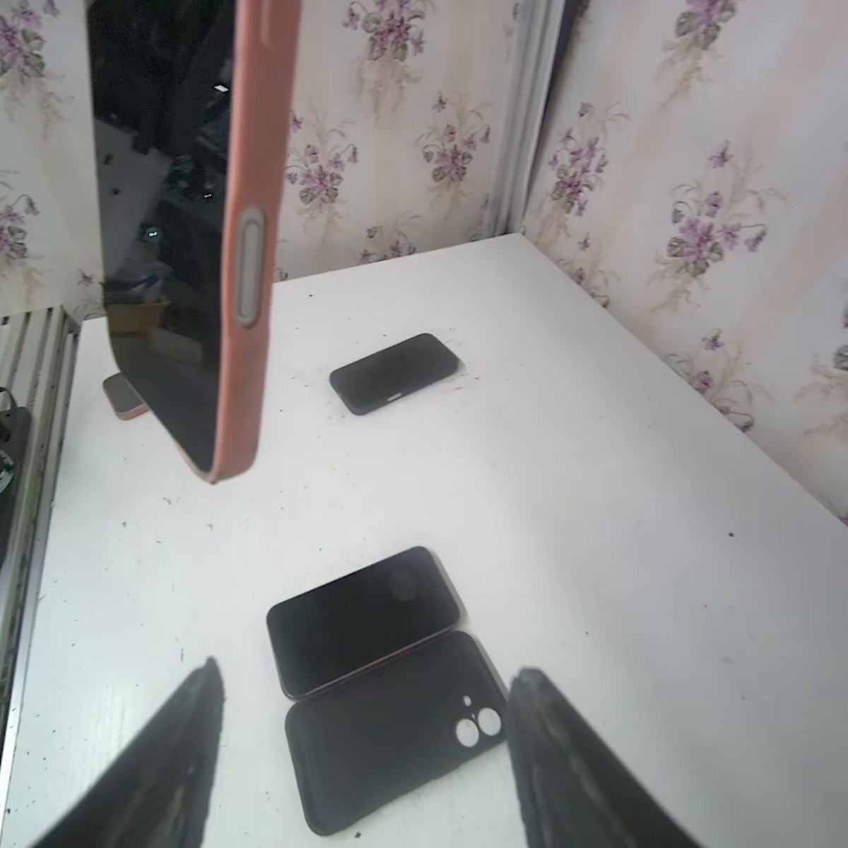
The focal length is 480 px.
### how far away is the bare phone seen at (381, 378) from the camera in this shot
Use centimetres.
56.4 cm

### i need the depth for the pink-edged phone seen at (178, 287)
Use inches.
4.2 in

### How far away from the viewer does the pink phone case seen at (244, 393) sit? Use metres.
0.102 m

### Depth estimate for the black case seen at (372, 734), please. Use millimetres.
330 mm

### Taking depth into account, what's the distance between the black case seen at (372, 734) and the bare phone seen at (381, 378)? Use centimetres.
34.3 cm

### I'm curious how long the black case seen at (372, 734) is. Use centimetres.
15.2 cm

